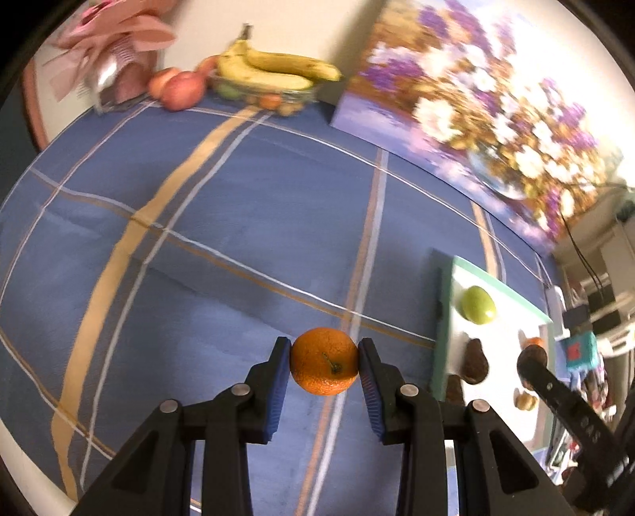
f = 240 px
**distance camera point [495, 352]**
25 centimetres

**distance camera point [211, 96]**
31 centimetres

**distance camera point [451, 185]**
37 centimetres

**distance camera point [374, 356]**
10 centimetres

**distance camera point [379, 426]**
7 centimetres

